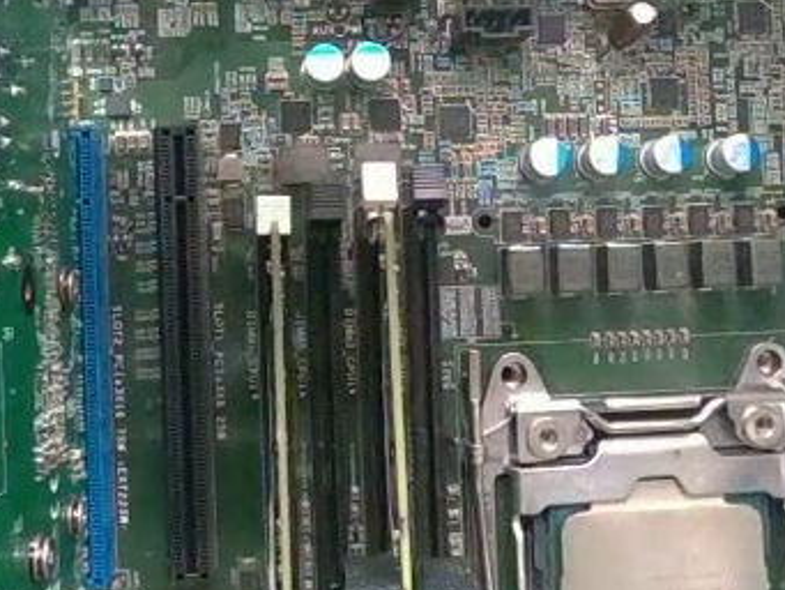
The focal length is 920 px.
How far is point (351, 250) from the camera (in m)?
0.185
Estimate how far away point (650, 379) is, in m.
0.194
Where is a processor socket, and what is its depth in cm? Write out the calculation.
Position in the image: (664, 568)
Opposite edges: (560, 587), (767, 587)
Size in pixels = 767 - 560 = 207 px
True size: about 4.4 cm
Depth = focal length * true size / size in pixels = 920 * 4.4 / 207 = 19.6 cm
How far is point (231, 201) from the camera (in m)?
0.188
